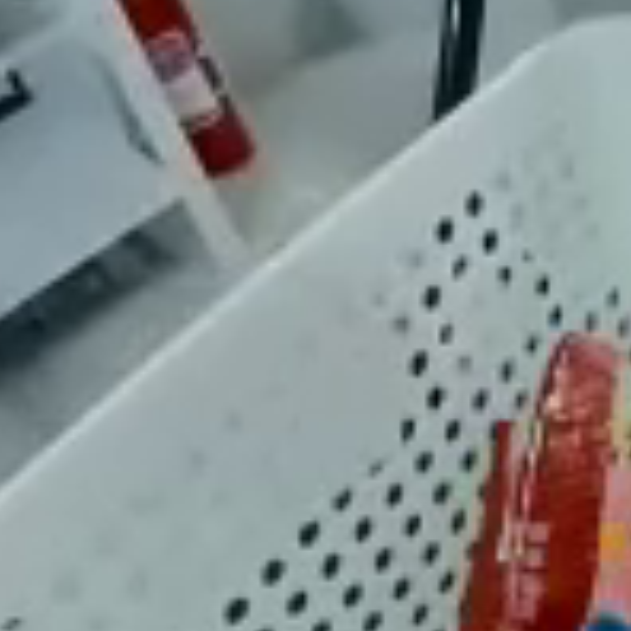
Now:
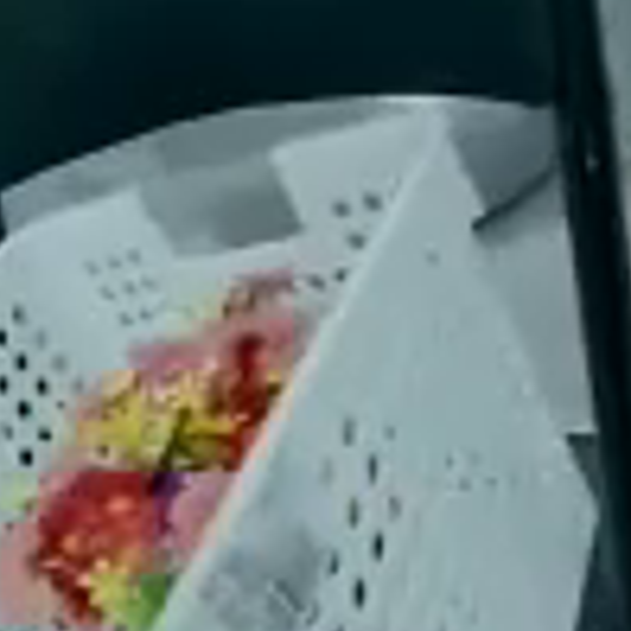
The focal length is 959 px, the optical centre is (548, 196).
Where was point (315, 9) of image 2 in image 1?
out of view
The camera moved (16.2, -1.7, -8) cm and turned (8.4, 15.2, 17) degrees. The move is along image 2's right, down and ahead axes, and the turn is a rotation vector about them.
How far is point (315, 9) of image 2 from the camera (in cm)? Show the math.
In image 1: out of view, so can't triangulate
Depth ≈ 39.1 cm
